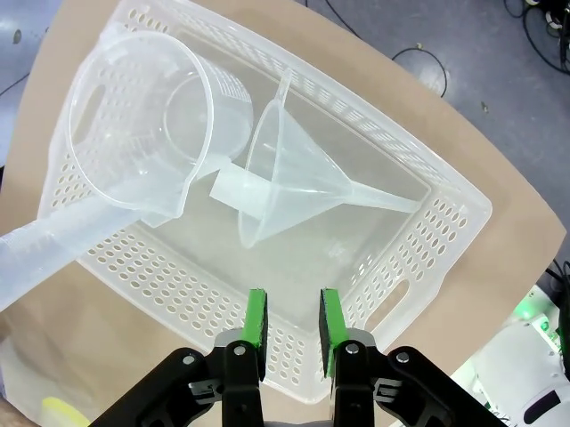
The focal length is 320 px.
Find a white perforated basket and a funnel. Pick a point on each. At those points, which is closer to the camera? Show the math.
White perforated basket: pixel (184, 270), depth ≈ 29.2 cm
Funnel: pixel (289, 181), depth ≈ 26.5 cm
Depths: 26.5 < 29.2
Closer: funnel
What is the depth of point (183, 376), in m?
0.087
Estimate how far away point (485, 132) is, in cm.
102.9
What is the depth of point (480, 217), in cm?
18.5
